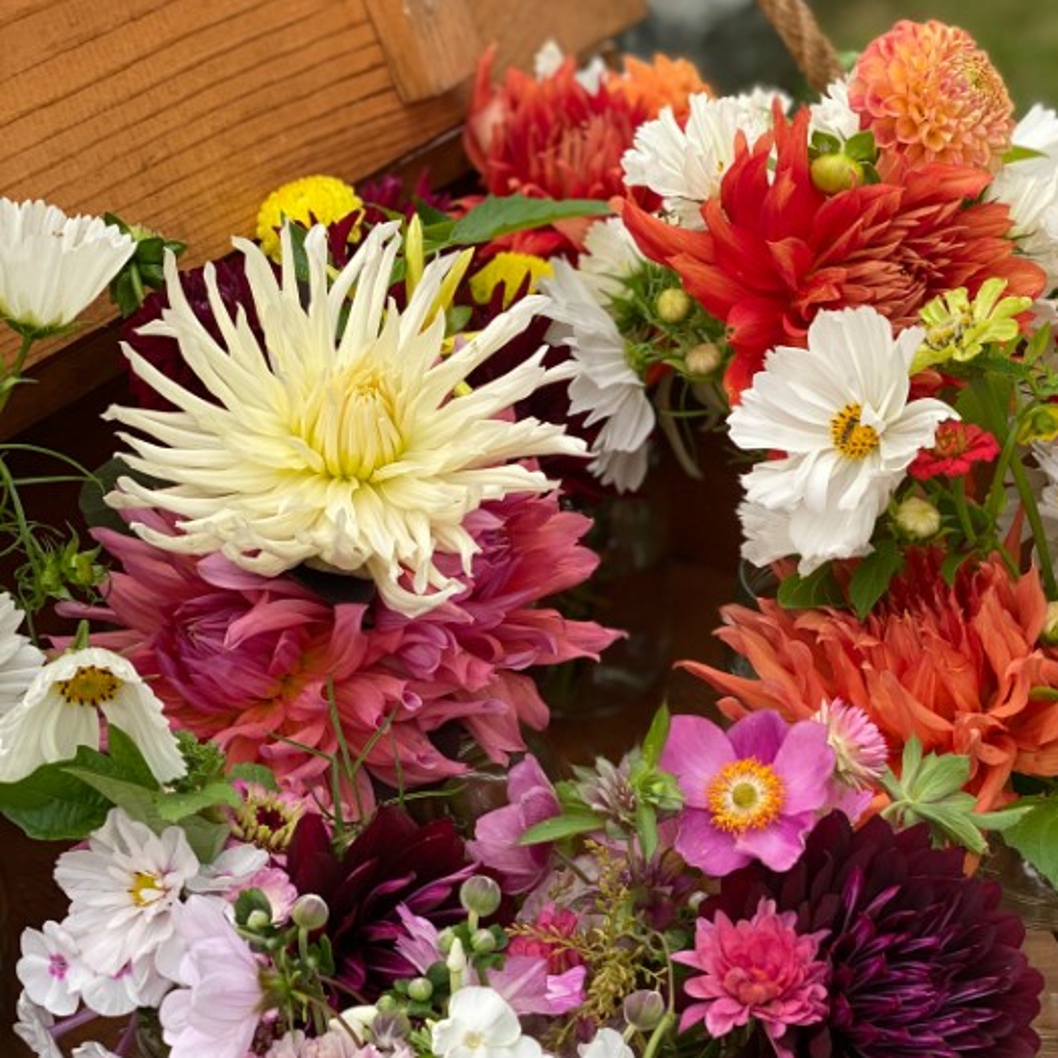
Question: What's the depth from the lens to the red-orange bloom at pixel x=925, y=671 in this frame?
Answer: Roughly 118.6cm.

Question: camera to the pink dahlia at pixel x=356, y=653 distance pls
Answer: Roughly 115.9cm from the viewpoint.

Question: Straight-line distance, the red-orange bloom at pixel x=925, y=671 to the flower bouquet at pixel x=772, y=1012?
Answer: Approximately 17.9cm.

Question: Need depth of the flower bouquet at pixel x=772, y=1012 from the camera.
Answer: About 105.5cm.

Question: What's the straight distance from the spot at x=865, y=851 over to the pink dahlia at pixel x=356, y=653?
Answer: Estimated: 19.8cm.

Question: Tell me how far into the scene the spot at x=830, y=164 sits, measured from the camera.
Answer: The camera is 117.9cm from the spot at x=830, y=164.

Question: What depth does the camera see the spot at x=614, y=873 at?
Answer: Looks like 110.9cm.

